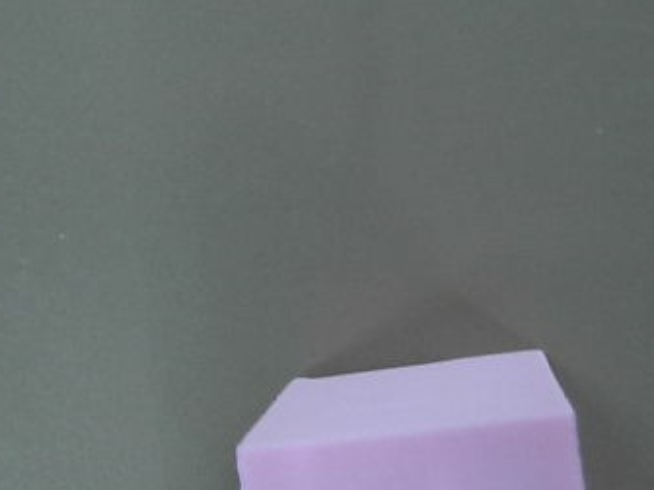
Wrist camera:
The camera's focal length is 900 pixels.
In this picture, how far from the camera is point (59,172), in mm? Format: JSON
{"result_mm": 223}
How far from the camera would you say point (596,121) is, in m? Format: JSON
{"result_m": 0.203}
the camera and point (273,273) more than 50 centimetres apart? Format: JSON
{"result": false}
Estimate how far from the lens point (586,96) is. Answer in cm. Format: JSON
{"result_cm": 20.2}
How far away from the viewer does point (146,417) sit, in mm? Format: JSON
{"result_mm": 225}
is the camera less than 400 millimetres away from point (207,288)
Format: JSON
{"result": true}
